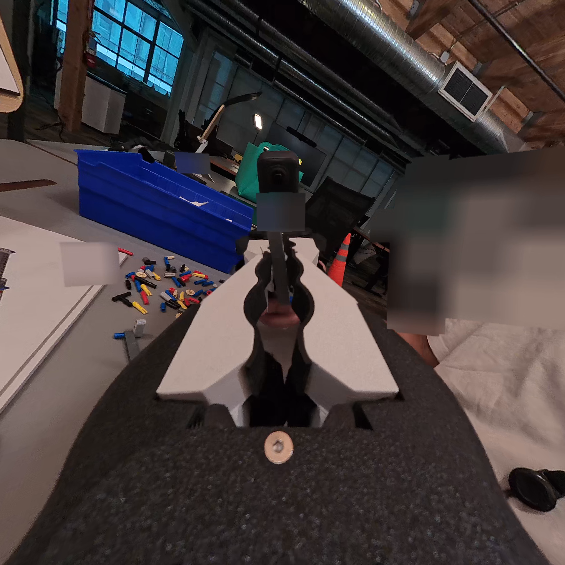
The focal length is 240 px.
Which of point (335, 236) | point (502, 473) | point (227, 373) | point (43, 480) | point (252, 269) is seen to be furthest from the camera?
point (335, 236)

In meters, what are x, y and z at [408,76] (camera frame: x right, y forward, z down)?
(1.610, 3.027, -2.636)

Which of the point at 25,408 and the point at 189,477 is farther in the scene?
the point at 25,408

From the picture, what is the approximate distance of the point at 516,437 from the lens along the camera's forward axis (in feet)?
0.836

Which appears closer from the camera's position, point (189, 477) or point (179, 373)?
point (189, 477)

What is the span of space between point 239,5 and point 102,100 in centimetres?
269.7

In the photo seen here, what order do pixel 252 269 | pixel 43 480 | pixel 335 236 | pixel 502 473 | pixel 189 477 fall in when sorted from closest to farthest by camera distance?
pixel 189 477 → pixel 252 269 → pixel 43 480 → pixel 502 473 → pixel 335 236

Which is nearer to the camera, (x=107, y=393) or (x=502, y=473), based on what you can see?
(x=107, y=393)

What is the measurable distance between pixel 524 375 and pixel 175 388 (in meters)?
0.407

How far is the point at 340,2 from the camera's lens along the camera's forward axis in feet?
8.366

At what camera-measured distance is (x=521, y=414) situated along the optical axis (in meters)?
0.267

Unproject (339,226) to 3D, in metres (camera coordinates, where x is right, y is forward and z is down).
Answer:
(0.305, 1.276, -0.302)

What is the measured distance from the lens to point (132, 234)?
1.375 ft

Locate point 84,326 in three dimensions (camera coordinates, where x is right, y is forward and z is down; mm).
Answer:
(-197, 236, 44)

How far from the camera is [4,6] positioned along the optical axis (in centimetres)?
322.3

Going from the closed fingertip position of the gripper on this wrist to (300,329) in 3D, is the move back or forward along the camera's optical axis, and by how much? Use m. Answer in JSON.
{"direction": "back", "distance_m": 0.067}

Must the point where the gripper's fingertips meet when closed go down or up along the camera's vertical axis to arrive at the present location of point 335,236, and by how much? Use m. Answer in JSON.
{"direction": "up", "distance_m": 0.229}

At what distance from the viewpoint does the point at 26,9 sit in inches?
17.95

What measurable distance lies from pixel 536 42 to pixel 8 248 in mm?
4968

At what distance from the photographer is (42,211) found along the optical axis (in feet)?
1.184

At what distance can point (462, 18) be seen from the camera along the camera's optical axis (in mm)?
2898

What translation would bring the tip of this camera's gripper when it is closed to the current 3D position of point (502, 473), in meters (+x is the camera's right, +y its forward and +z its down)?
(0.226, 0.091, 0.211)

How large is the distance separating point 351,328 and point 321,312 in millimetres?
13

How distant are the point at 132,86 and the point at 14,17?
6.153 m

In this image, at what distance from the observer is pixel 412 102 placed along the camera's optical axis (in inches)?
163.28

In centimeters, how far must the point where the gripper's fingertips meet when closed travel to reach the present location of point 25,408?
20.5

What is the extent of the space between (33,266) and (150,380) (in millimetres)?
311
